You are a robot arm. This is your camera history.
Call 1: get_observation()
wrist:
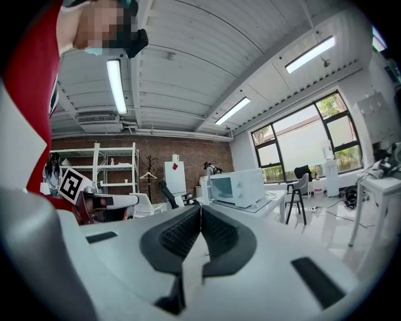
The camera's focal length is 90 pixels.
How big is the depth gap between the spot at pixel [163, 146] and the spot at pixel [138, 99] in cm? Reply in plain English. By about 141cm.
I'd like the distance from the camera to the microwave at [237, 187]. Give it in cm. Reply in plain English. It's about 60cm away.
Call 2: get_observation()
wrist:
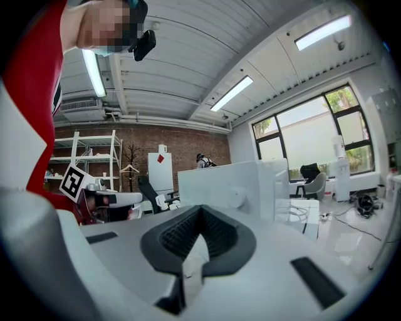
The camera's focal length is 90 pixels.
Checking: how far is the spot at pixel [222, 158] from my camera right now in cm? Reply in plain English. Maybe 355cm.
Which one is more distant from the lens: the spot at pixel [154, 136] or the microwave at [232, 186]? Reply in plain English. The spot at pixel [154, 136] is the farther one.
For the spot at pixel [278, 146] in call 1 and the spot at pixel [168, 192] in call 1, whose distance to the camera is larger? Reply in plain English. The more distant is the spot at pixel [278, 146] in call 1.
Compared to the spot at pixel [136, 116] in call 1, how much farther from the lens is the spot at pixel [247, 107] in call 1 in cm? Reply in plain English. 46cm, approximately.
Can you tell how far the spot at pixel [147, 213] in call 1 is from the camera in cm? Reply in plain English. About 143cm from the camera.
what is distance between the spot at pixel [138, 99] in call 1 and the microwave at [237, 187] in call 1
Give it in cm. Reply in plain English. Approximately 235cm.
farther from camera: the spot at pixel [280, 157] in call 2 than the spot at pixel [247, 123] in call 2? no
